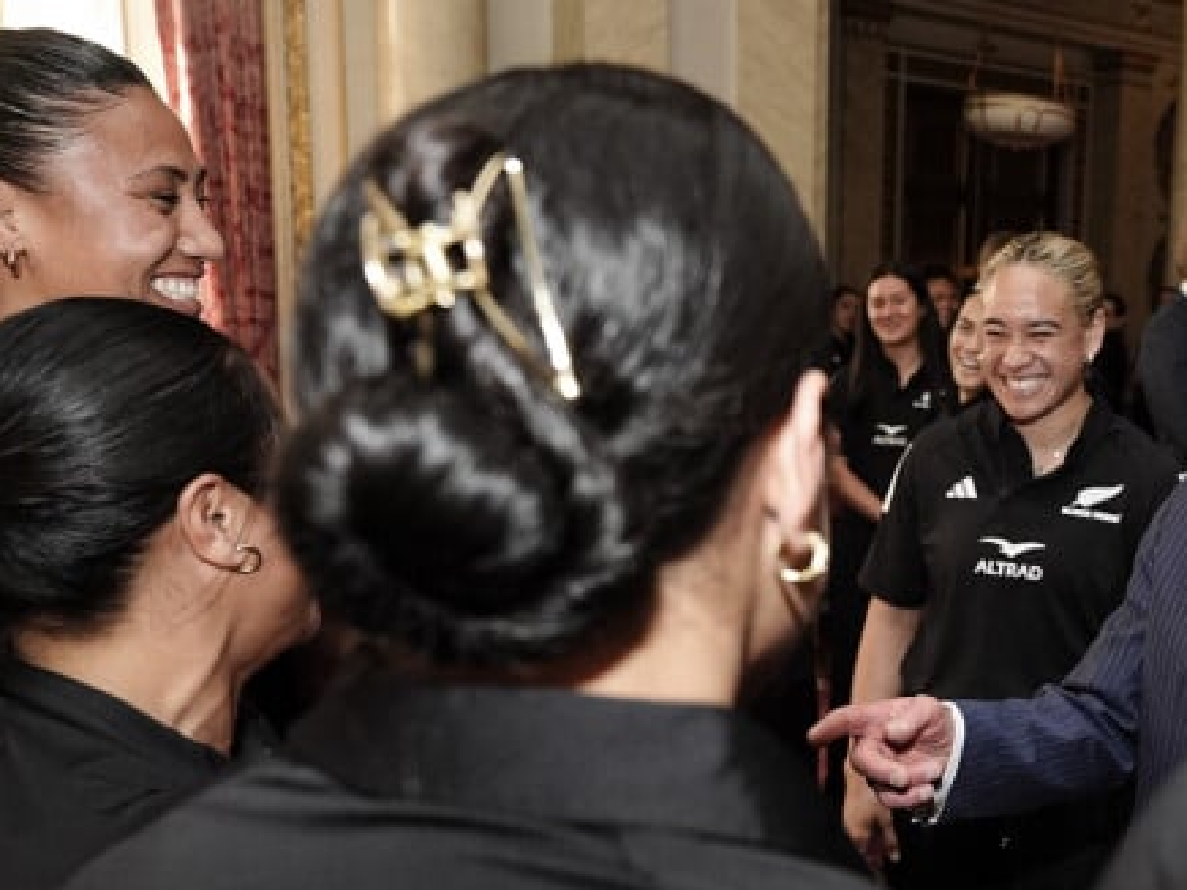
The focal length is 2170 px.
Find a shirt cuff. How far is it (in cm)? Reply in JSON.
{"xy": [948, 768], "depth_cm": 202.1}
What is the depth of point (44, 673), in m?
1.563
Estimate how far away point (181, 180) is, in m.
2.143
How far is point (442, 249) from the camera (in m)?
1.189
